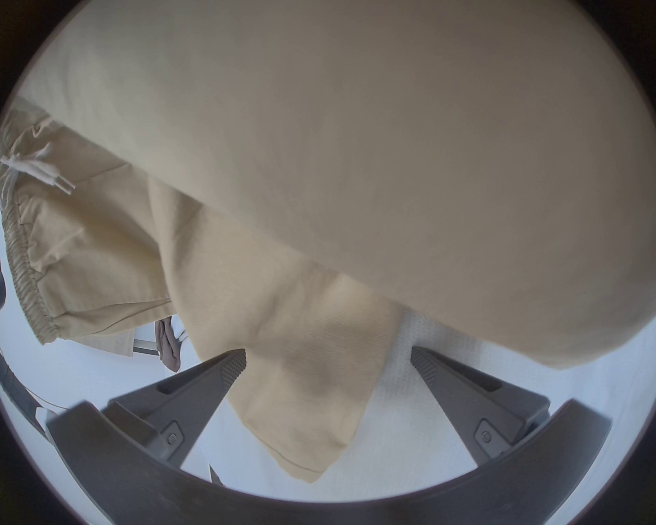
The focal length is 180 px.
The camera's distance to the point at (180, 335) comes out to 274 millimeters.
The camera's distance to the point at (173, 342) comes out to 274 millimeters.
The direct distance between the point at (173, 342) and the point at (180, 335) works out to 31 millimeters.
